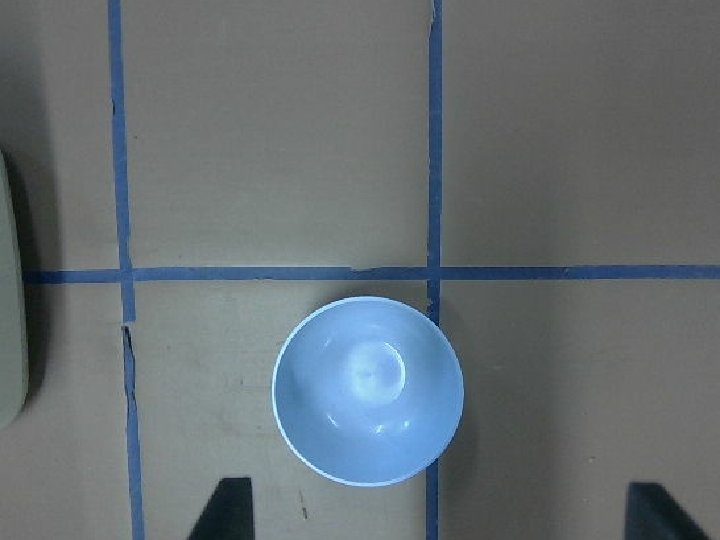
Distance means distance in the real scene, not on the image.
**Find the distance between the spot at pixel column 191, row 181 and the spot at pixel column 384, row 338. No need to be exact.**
8 inches

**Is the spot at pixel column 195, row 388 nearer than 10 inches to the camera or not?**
No

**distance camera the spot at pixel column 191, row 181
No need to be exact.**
19 inches

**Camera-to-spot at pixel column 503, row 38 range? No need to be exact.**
18 inches

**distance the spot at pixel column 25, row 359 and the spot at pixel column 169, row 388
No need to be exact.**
4 inches

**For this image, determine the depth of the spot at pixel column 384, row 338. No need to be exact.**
19 inches

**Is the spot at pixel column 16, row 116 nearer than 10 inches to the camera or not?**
No

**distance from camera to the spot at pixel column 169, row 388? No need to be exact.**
20 inches

